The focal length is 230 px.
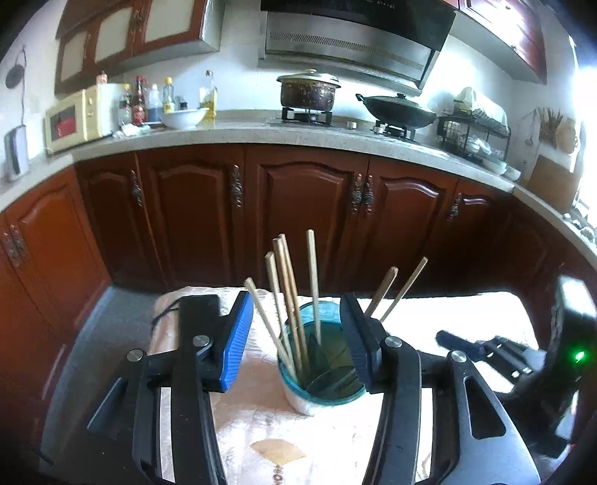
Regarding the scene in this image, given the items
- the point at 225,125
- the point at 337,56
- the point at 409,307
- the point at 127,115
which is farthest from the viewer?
the point at 337,56

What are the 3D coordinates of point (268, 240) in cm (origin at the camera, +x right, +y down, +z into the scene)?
(-10.1, -1.4, 85.5)

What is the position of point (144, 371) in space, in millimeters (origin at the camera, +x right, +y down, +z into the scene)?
(-55, 47, 62)

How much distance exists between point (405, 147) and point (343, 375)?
2.259 ft

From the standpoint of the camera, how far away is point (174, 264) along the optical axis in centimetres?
91.0

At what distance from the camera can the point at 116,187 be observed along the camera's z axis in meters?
0.682

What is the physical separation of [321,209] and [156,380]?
0.759 m

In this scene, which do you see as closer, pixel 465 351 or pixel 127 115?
pixel 465 351

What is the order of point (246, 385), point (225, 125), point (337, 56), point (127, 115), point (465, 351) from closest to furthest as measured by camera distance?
point (465, 351) → point (246, 385) → point (225, 125) → point (127, 115) → point (337, 56)

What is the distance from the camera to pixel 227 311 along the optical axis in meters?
0.364

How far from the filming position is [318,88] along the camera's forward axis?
0.694 metres

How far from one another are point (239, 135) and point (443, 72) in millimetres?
1285

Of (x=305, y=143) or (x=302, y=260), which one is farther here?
(x=302, y=260)

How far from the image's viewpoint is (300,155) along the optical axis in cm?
67.9

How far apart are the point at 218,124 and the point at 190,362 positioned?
817mm

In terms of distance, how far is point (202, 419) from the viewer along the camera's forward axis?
4.7 centimetres

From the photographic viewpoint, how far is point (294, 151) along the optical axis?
0.671 m

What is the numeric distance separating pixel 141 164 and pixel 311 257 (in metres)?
0.754

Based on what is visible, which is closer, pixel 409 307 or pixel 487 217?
pixel 409 307

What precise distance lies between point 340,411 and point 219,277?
79.4cm

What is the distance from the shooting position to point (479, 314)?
38.0 centimetres

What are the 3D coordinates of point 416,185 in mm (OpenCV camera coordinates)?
(441, -213, 736)

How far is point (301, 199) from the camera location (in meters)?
0.765
